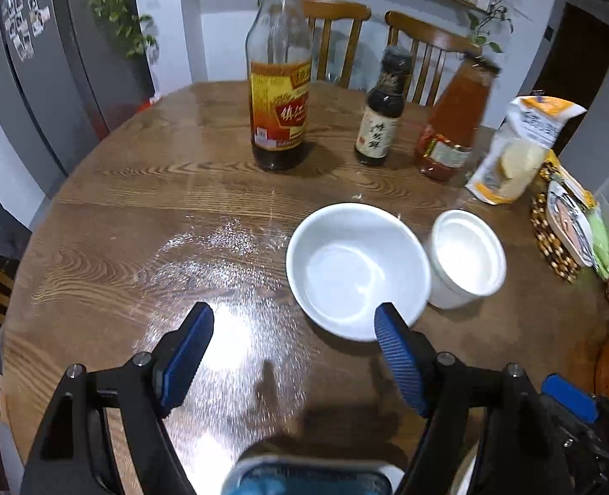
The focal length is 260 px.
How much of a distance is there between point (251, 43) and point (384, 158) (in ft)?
0.728

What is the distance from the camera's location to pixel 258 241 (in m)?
0.255

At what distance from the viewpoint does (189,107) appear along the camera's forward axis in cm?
37.5

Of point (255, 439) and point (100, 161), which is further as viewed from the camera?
point (100, 161)

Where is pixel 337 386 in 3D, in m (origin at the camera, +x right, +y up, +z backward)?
(0.028, -0.115, -0.193)

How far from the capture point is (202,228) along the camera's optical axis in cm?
25.6

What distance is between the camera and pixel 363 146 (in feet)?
0.990

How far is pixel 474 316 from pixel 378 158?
22.2cm

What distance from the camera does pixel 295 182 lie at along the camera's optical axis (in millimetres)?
297

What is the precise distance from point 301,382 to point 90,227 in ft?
0.978

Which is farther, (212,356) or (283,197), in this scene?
(283,197)

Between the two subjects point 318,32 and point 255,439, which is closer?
point 255,439

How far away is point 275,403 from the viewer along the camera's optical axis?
18.1cm

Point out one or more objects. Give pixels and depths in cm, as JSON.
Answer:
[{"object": "bench", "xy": [135, 224], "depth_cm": 25.1}]

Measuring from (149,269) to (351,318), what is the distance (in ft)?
0.659

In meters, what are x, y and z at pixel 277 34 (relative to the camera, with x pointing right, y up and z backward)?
(-0.021, 0.180, -0.164)

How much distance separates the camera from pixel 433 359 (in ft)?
0.247

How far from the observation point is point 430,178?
326 millimetres
